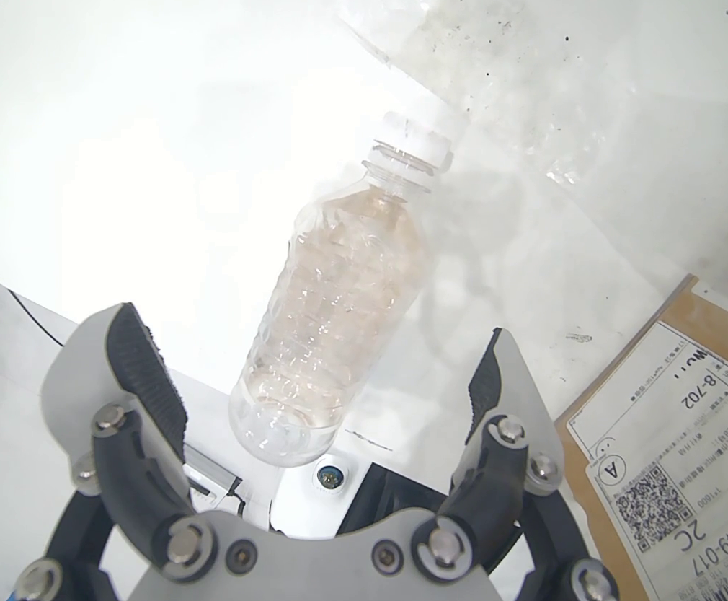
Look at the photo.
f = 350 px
How far is the white table at [122, 110] from me, looking through this camera?
181 mm
Depth estimate for the spot at [32, 58], please.
173 mm
The spot at [96, 484] is how far from the camera?
63 mm
Given the spot at [664, 315] and the spot at [548, 516], return the one farther from the camera.
The spot at [664, 315]
